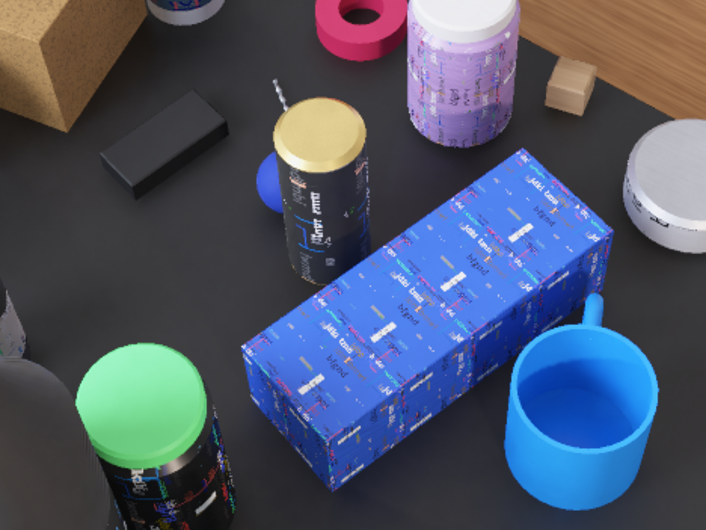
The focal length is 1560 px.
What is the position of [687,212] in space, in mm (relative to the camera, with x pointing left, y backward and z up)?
(-205, -973, 33)

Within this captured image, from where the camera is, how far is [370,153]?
104.8cm

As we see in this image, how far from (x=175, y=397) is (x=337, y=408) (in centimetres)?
11.2

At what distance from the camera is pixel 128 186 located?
3.360 ft

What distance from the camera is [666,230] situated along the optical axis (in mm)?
981

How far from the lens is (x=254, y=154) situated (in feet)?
3.447

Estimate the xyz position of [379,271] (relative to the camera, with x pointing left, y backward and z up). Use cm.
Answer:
(-1.5, -91.8, -0.4)

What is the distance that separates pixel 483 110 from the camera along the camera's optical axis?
1.010 m

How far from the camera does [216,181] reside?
3.412 ft

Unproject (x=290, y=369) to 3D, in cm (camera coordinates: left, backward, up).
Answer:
(3.5, -88.6, -5.9)

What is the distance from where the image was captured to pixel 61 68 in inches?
40.28

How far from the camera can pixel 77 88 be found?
3.463 ft

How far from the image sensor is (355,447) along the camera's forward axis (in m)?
0.896
